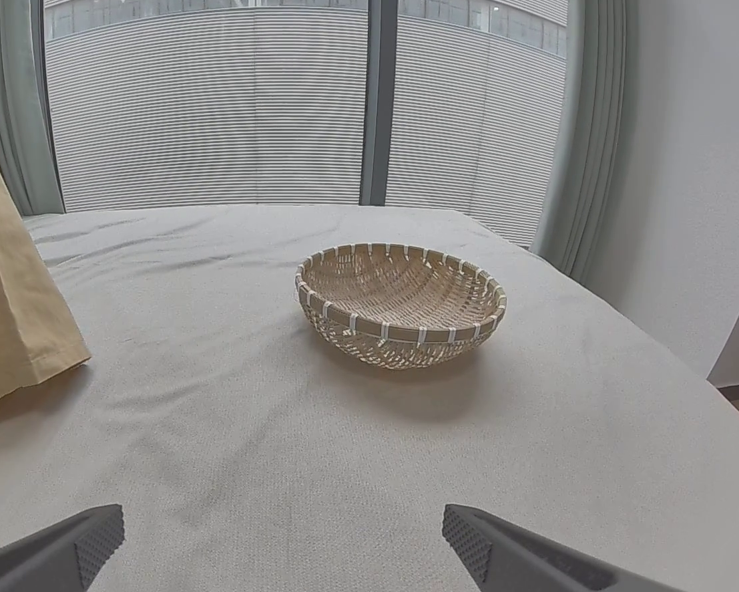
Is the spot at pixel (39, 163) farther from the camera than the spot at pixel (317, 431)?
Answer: Yep.
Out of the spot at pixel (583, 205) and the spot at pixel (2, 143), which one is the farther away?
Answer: It's the spot at pixel (583, 205).
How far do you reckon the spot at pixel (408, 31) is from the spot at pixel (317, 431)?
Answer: 150.6 centimeters
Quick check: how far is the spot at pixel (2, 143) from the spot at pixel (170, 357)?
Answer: 149.2 centimeters
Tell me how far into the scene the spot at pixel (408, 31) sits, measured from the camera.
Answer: It's roughly 123.0 centimeters from the lens.
